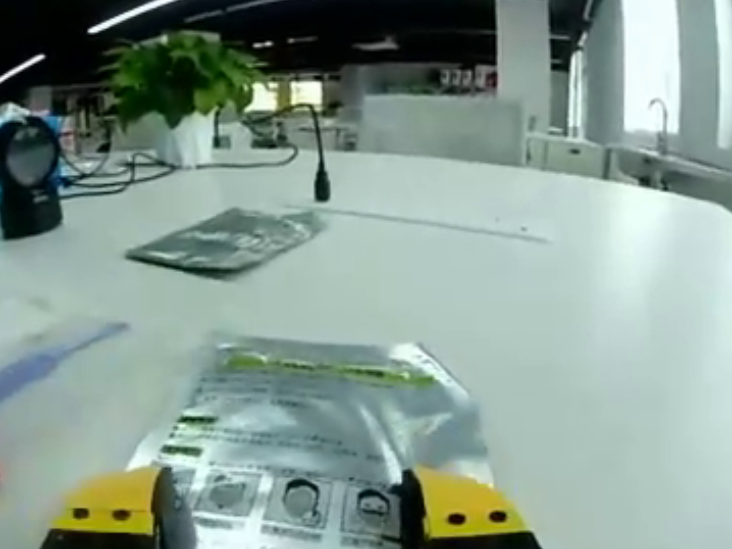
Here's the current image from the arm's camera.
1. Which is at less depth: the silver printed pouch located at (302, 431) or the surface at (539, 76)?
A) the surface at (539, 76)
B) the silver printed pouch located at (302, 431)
B
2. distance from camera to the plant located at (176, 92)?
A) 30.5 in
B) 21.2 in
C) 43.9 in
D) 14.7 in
A
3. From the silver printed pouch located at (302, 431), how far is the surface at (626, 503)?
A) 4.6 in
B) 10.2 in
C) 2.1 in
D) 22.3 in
A
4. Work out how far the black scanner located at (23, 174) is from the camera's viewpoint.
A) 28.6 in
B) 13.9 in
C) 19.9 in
B
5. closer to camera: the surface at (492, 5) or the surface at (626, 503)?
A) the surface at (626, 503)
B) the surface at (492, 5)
A
